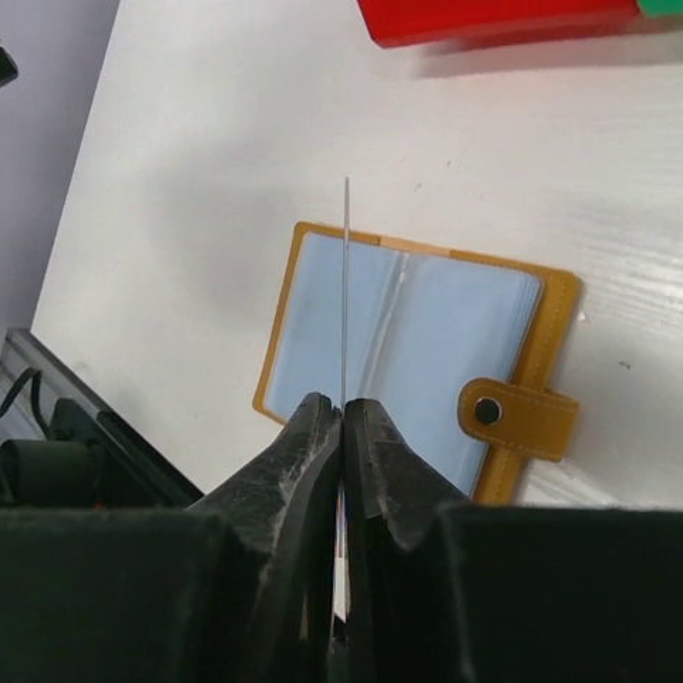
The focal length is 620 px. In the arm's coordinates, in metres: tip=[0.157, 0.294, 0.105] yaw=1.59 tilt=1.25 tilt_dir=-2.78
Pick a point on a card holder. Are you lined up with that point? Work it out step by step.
Card holder: at (460, 313)
Spot straight below the gripper: (514, 434)
Offset right in the picture ≈ -0.028 m
Offset up in the picture ≈ 0.050 m
Picture right, in the arm's axes = (cos(yaw), sin(yaw)) = (cos(1.59), sin(1.59)) = (-0.019, 1.000)
Picture up, in the arm's axes = (-sin(yaw), cos(yaw)) = (-1.000, -0.019)
Move = offset right · picture right + offset up · picture up = -0.028 · (-0.019, 1.000) + 0.050 · (-1.000, -0.019) = (-0.049, -0.029) m
New position = tip + move = (0.157, 0.294) + (-0.049, -0.029) = (0.108, 0.265) m
Length of the move = √((-0.049)² + (-0.029)²) = 0.057 m
Lined up (within 0.02 m)? 0.057 ≥ 0.02, so no
